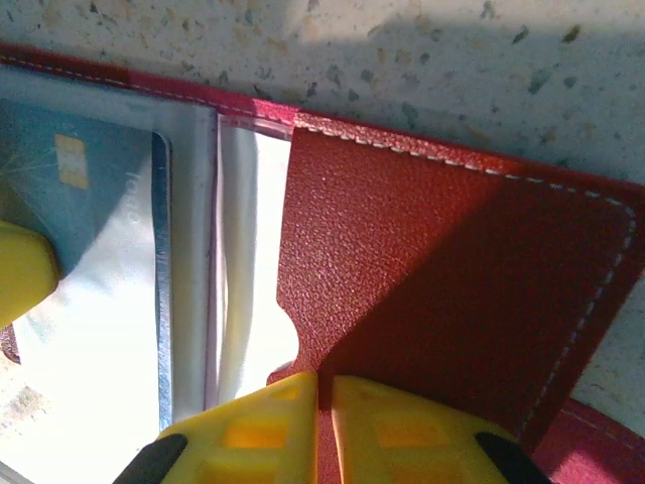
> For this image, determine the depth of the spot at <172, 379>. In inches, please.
4.1 inches
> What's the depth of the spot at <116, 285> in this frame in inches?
3.8 inches
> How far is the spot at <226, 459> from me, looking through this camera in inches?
2.3 inches
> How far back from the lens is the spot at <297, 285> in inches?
3.3 inches
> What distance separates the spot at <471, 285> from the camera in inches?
2.7 inches
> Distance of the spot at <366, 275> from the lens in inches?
3.0 inches
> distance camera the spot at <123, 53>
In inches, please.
3.3 inches
